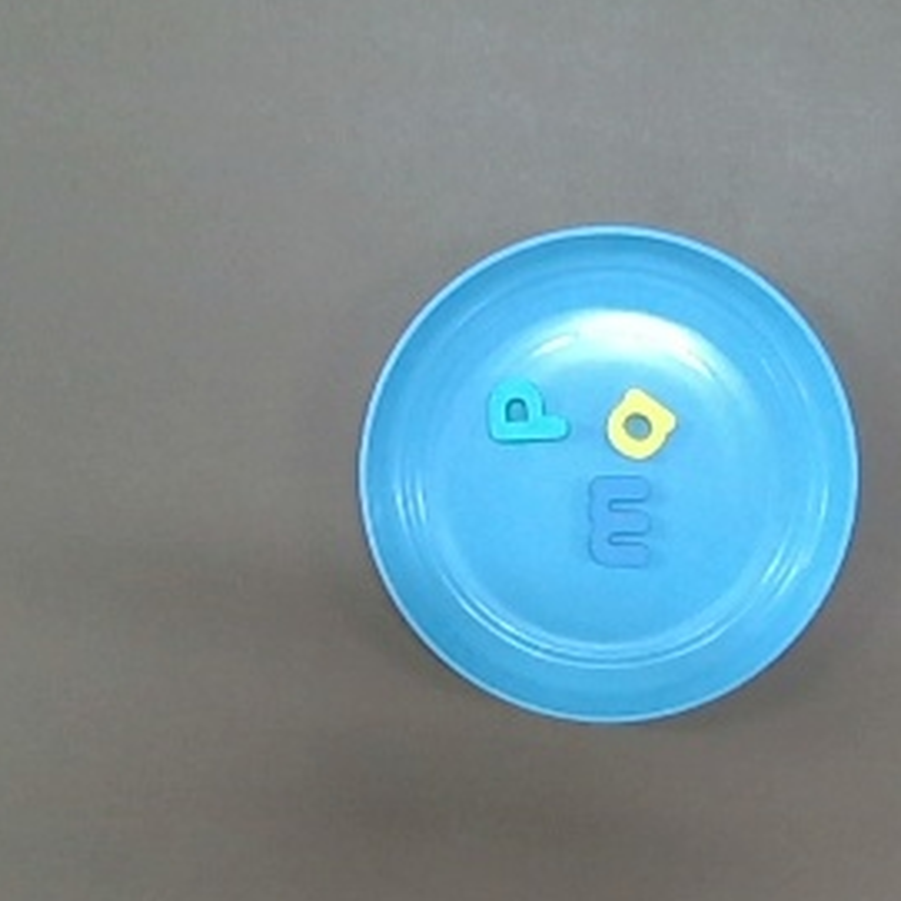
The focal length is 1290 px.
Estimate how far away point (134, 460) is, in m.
0.54
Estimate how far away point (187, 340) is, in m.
0.53
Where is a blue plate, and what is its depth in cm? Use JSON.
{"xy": [613, 453], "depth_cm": 53.0}
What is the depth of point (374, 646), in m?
0.55
